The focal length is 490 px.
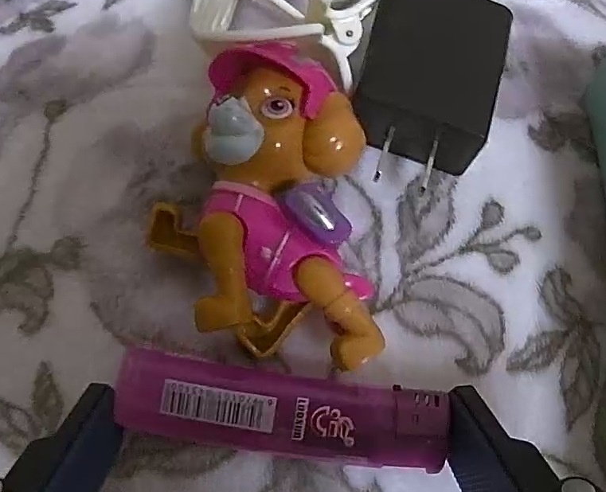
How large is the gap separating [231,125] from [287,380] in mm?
60

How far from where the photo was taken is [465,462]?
0.316ft

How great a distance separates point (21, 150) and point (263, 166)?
9.4 cm

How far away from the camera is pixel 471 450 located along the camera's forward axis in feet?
0.306

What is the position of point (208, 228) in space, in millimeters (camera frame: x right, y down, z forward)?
(-21, -4, 108)

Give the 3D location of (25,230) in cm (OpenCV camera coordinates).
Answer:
(-8.6, -0.5, 13.5)

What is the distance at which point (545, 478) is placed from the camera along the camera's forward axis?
73 mm

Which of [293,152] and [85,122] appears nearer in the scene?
[293,152]

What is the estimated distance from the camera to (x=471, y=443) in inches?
3.69

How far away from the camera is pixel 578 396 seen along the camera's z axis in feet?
0.387

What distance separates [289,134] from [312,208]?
0.018 m

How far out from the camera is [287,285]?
4.35 inches

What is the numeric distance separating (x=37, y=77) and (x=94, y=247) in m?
0.079

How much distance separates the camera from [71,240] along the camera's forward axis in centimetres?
13.4

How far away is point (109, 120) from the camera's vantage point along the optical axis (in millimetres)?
148

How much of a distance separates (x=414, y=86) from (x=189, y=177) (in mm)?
69

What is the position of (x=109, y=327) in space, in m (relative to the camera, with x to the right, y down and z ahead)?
(-0.053, 0.022, 0.125)

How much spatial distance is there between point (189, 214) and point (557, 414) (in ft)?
0.387

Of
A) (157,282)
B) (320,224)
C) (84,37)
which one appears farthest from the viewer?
(84,37)

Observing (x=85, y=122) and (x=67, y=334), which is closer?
(x=67, y=334)

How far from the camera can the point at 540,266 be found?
0.131 meters

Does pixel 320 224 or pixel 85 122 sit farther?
pixel 85 122

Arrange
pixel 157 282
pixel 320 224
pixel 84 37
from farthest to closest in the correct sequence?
pixel 84 37, pixel 157 282, pixel 320 224
